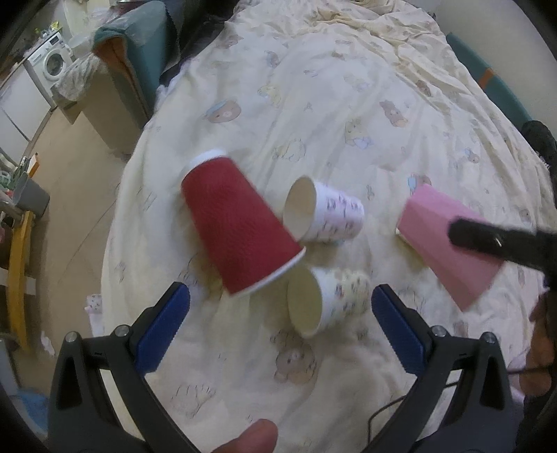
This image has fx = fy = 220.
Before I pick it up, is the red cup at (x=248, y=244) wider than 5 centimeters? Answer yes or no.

Yes

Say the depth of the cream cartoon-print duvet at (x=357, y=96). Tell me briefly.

It's roughly 35.5 centimeters from the lens.

